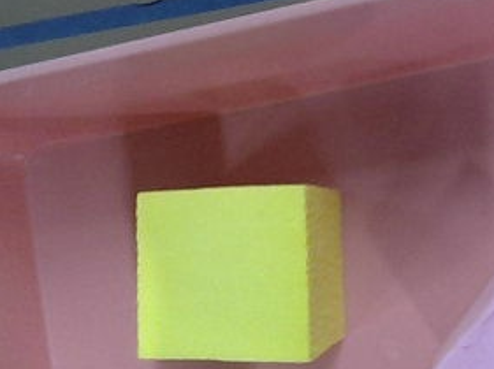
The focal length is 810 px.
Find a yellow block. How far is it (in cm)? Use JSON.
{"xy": [238, 262], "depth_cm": 26.0}
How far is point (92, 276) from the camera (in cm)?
33.2
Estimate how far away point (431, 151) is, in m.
0.306
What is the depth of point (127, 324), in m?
0.328
